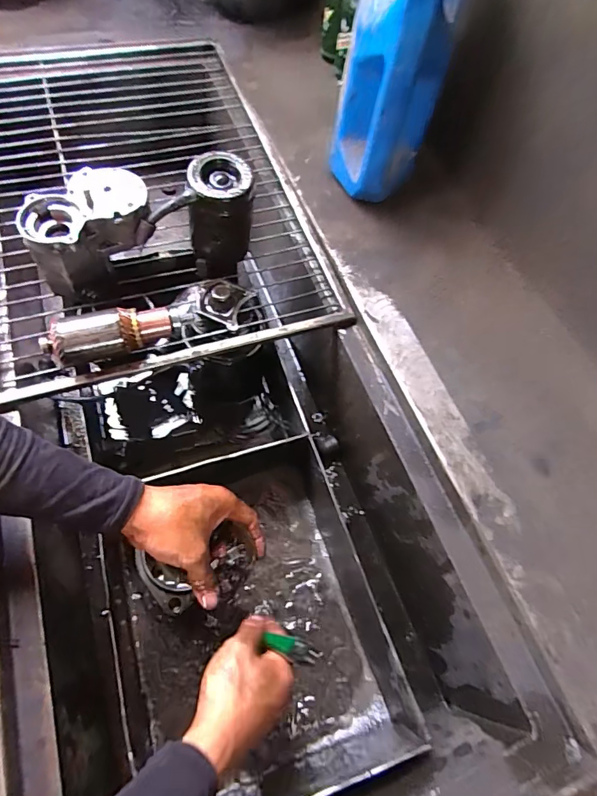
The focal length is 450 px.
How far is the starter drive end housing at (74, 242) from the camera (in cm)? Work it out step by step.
Endpoints: (29, 254), (148, 191)
Actual span ≈ 15.6 cm
Apparent span = √((148 − 29)² + (254 − 191)²) = 135 px
Distance = focal length × actual span ÷ apparent span = 450 × 15.6 ÷ 135 = 52.0 cm
